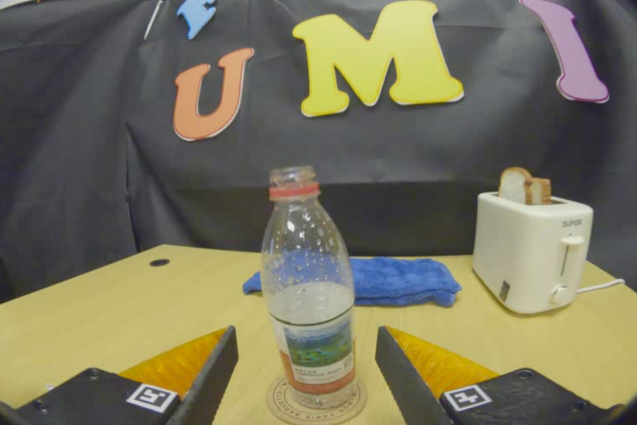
**I'd like to know the width of the bottle at (x=304, y=254). Use centimetres.**
5.6 centimeters

**Between the white toaster at (x=530, y=237) and the blue cloth at (x=396, y=282), which is nearer the lens?**
the white toaster

